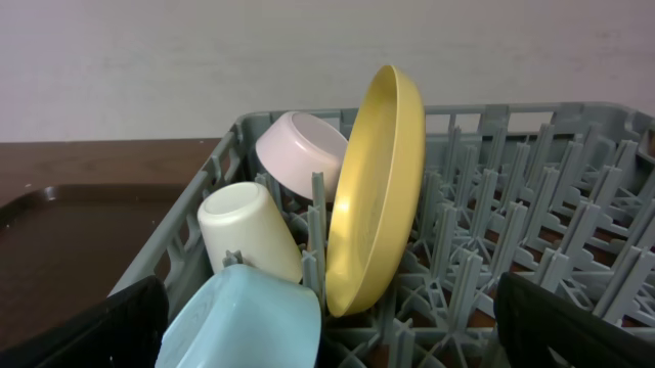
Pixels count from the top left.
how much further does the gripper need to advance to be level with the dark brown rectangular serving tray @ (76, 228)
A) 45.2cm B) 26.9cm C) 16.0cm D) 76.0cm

B) 26.9cm

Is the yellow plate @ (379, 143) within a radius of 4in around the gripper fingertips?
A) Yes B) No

B) No

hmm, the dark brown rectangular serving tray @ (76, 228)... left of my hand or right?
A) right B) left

B) left

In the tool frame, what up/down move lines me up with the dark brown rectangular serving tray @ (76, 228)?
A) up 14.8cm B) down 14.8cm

B) down 14.8cm

